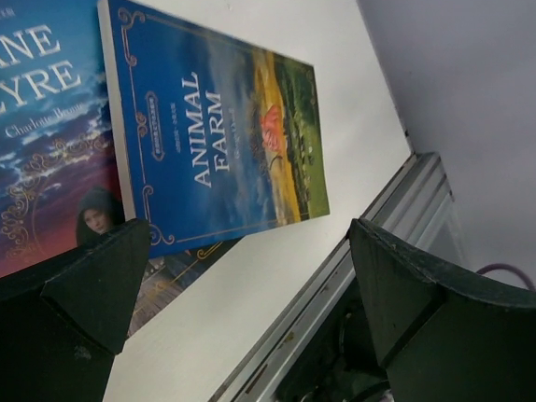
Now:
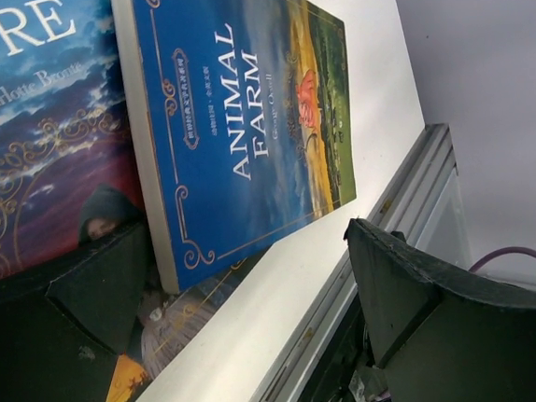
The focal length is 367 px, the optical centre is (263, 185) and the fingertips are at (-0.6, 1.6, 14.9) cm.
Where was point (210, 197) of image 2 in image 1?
[172, 196]
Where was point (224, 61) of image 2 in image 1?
[189, 99]
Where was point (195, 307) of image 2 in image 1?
[165, 284]
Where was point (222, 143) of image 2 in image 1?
[185, 158]
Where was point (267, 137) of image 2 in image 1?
[228, 156]
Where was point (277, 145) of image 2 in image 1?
[239, 162]
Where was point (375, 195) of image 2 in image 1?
[354, 214]
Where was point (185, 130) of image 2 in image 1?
[153, 147]
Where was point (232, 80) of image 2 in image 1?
[196, 113]
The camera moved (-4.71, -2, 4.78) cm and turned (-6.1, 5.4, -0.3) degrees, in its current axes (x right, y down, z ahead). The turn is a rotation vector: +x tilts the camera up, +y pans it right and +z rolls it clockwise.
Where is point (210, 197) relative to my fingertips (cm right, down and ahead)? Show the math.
In image 1: (172, 196)
Lens distortion: small
Corrected for the turn = (172, 196) rotated by (6.1, -5.4, 0.3) degrees = (134, 156)
Disparity in x = 134 - 210 = -76 px
Pixels from centre = 134 - 263 = -129 px
Depth = (focal length * move right - pixels from centre * move ahead) / disparity = (367 * (-4.71) - (-129) * 4.78) / (-76) = (-1728.57 - (-616.62)) / (-76) = -1111.95 / (-76) = 14.6 cm
Right of the camera = (x - centre x) * depth / focal length = (210 - 263) * 14.6 / 367 = -2.1 cm
Down from the camera = (y - centre y) * depth / focal length = (197 - 185) * 14.6 / 367 = 0.5 cm
Offset = (right, down, depth) - fingertips = (-2.1, 0.5, 14.6) - (-0.6, 1.6, 14.9) = (-1.5, -1.1, -0.3) cm
If I closed now, would that point be between the fingertips? maybe
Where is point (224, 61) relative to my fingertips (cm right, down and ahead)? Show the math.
In image 1: (189, 99)
Lens distortion: small
Corrected for the turn = (189, 99) rotated by (6.1, -5.4, 0.3) degrees = (150, 53)
Disparity in x = 150 - 224 = -74 px
Pixels from centre = 150 - 263 = -113 px
Depth = (focal length * move right - pixels from centre * move ahead) / disparity = (367 * (-4.71) - (-113) * 4.78) / (-74) = (-1728.57 - (-540.14)) / (-74) = -1188.43 / (-74) = 16.1 cm
Right of the camera = (x - centre x) * depth / focal length = (224 - 263) * 16.1 / 367 = -1.7 cm
Down from the camera = (y - centre y) * depth / focal length = (61 - 185) * 16.1 / 367 = -5.4 cm
Offset = (right, down, depth) - fingertips = (-1.7, -5.4, 16.1) - (-0.6, 1.6, 14.9) = (-1.1, -7.0, 1.2) cm
If I closed now, would that point be between the fingertips? no
